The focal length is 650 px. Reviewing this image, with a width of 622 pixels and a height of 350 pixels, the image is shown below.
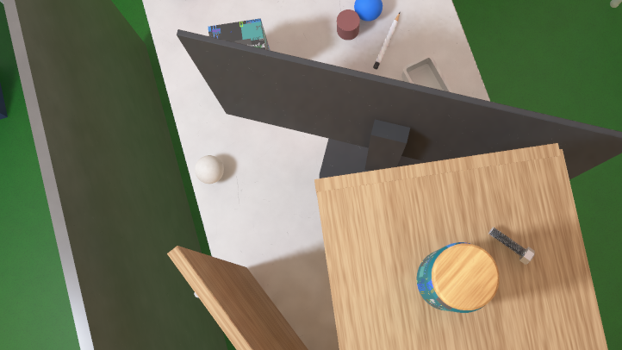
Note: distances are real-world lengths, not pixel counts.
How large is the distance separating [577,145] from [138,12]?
5.885ft

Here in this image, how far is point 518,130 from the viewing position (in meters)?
0.86

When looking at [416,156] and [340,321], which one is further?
[416,156]

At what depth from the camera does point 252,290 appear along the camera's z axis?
104.6 cm

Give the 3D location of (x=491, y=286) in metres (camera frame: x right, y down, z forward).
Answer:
(0.159, 0.099, 0.571)

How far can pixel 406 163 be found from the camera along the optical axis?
1237mm

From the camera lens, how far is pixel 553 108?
214.2cm

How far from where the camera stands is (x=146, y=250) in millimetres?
1475

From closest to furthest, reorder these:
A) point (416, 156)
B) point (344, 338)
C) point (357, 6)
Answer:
point (344, 338) → point (416, 156) → point (357, 6)

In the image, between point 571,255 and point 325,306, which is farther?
point 325,306

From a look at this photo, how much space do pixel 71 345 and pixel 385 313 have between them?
1668 millimetres

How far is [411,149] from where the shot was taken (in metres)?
1.11

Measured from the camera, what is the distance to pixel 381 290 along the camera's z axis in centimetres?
68.9

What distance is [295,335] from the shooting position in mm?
1162

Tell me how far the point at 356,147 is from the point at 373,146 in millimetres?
209

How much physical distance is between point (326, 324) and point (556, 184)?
0.61m

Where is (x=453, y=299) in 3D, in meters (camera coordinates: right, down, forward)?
(0.126, 0.110, 0.570)

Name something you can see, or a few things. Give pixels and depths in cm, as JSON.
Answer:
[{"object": "monitor", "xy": [386, 109], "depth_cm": 91.7}, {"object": "jar", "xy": [458, 278], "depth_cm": 57.4}, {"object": "bolt", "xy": [513, 246], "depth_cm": 68.0}, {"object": "ball", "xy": [208, 169], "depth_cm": 120.8}]
